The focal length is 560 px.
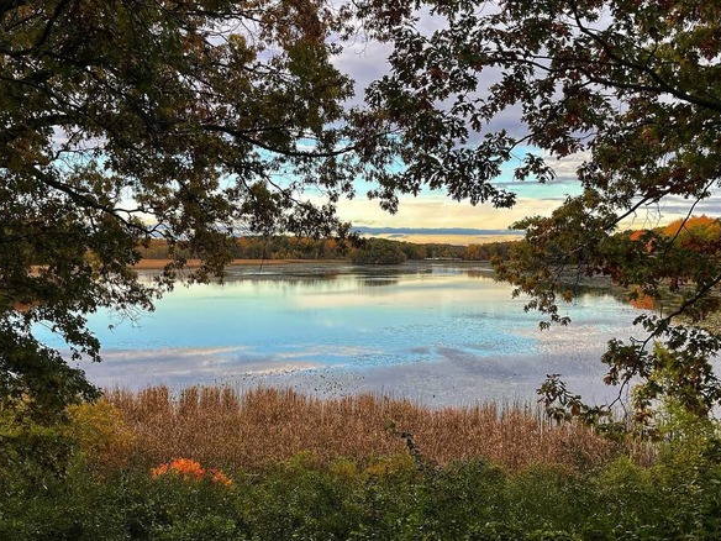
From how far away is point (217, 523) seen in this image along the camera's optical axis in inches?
245

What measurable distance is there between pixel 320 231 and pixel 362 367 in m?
19.6

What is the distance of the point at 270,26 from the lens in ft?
25.0

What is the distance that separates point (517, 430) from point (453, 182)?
11.8 metres

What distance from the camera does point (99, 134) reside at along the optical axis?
19.9ft

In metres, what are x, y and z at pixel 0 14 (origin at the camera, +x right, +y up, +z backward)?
(-3.24, 2.30, -4.85)

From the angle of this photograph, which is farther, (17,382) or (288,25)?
(288,25)

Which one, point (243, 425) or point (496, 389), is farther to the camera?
point (496, 389)

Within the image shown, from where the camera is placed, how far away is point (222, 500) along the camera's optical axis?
8333mm

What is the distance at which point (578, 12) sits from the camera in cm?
559

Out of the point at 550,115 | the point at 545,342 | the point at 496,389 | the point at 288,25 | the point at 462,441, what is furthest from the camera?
the point at 545,342

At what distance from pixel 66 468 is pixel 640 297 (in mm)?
7955

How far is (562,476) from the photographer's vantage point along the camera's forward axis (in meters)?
11.7

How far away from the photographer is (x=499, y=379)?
23009 millimetres

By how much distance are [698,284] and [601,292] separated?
187 ft

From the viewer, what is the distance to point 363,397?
18.4m

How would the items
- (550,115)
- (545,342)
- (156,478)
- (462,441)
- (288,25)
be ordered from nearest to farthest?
(550,115) < (288,25) < (156,478) < (462,441) < (545,342)

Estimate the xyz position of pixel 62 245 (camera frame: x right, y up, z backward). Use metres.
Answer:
(-3.68, 0.31, -6.70)

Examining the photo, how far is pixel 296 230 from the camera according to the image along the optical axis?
7.54 m

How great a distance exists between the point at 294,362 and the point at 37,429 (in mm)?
19307

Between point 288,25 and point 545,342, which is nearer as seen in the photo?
point 288,25

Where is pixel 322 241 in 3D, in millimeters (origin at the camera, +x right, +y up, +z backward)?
(-523, 397, -7632)

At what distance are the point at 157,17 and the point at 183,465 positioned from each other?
28.7 feet
